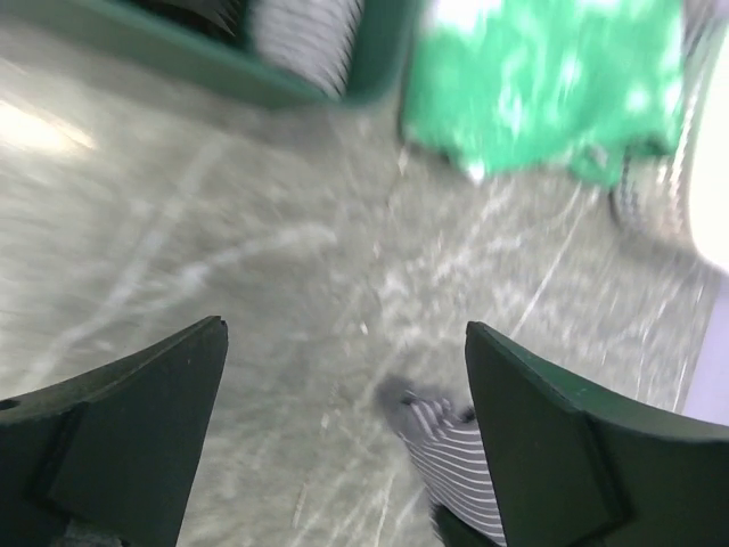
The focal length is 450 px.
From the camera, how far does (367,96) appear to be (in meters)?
0.203

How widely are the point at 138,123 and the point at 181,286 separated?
8.6 centimetres

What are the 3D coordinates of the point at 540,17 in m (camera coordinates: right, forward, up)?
(0.126, 0.314, 0.184)

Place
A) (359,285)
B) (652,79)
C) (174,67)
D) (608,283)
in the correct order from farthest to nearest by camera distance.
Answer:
(608,283)
(652,79)
(359,285)
(174,67)

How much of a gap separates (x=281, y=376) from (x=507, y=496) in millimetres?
200

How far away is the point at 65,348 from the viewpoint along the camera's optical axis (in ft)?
0.720

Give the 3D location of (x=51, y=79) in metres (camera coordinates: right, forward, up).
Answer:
(-0.141, 0.200, 0.089)

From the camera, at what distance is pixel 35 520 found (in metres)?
0.067

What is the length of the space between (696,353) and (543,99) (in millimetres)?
520

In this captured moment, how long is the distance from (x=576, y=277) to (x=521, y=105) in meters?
0.201

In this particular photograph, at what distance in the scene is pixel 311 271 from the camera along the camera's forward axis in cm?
28.5

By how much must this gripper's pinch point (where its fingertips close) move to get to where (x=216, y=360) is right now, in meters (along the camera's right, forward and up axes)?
(-0.040, -0.009, -0.009)

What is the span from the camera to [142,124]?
0.728ft

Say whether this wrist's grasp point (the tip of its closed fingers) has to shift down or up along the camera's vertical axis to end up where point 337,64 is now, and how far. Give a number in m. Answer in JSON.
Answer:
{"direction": "up", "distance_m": 0.116}

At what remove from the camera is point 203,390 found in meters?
0.127

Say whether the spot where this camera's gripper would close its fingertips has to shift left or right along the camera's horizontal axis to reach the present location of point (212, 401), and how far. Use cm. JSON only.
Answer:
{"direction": "left", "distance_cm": 4.0}

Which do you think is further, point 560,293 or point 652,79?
point 560,293

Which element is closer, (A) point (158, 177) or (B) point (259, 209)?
(A) point (158, 177)

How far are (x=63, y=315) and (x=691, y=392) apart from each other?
790 millimetres

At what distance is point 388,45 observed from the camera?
213 mm

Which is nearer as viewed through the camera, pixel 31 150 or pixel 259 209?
pixel 31 150

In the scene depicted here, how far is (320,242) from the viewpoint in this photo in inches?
11.25

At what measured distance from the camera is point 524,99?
1.051 ft

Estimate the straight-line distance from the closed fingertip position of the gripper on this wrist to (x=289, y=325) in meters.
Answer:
0.140

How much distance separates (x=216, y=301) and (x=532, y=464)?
0.205 meters

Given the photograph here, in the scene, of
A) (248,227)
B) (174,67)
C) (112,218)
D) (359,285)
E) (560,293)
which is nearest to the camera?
(174,67)

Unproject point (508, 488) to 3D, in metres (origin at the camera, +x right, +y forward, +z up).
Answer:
(0.035, 0.105, -0.050)
